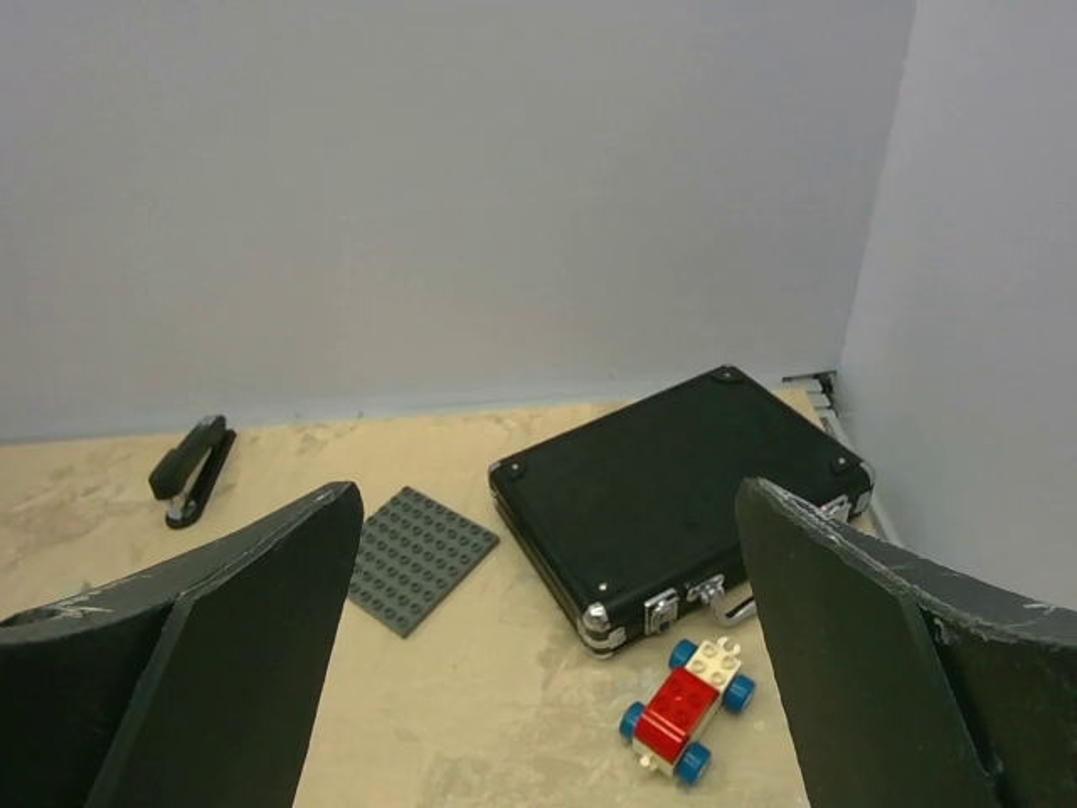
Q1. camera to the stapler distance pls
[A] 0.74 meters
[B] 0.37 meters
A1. A

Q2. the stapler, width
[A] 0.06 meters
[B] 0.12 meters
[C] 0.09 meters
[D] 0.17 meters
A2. A

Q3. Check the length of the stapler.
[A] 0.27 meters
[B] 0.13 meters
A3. B

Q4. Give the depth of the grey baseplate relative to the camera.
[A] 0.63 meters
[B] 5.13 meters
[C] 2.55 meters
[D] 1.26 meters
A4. A

